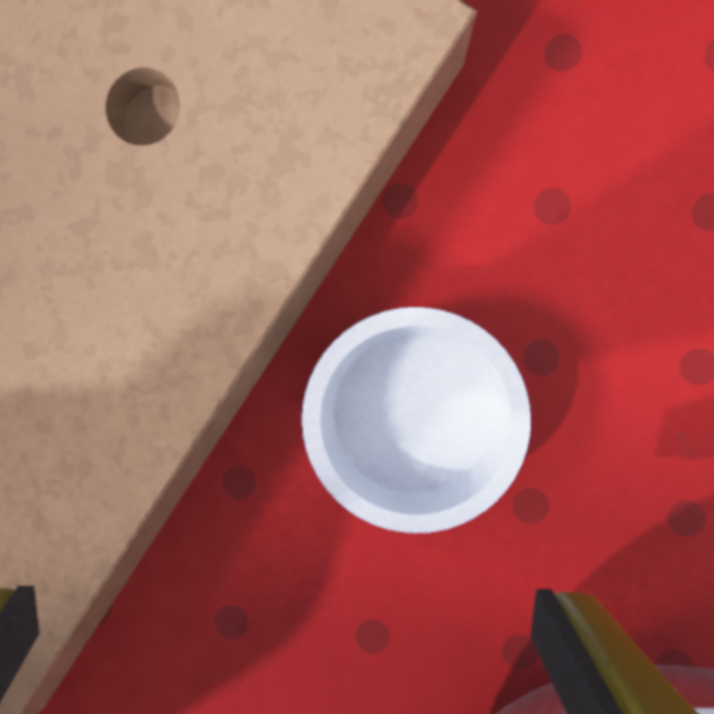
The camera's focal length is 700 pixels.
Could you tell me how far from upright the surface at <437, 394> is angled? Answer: 90°.
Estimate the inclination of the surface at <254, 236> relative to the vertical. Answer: 90°.
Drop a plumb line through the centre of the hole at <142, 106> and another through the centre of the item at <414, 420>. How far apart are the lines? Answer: 7 cm.
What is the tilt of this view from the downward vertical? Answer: 3°.
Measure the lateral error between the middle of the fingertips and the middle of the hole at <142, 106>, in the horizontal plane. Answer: 8 cm.
